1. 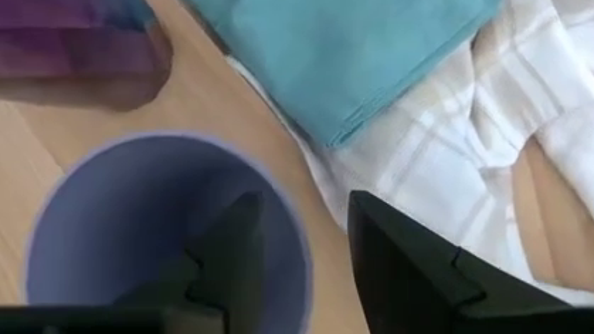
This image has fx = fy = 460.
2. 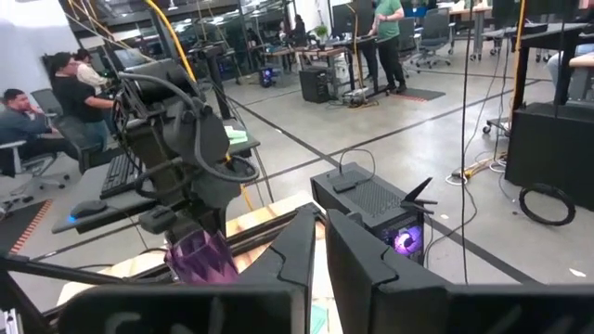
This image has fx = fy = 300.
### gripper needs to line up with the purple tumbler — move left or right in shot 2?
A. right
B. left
B

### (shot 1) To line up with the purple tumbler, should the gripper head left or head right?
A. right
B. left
B

